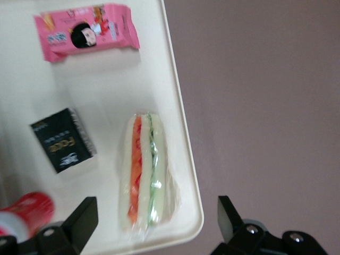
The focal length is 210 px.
In camera coordinates, the sandwich at pixel (144, 172) has a depth of 242 mm.
In camera coordinates, point (83, 92) has a depth of 288 mm.
In camera coordinates, the cream tray at pixel (117, 79) has a depth of 291 mm.
In camera coordinates, point (66, 169) has a depth of 291 mm.
In camera coordinates, point (66, 231) has a depth of 105 mm.
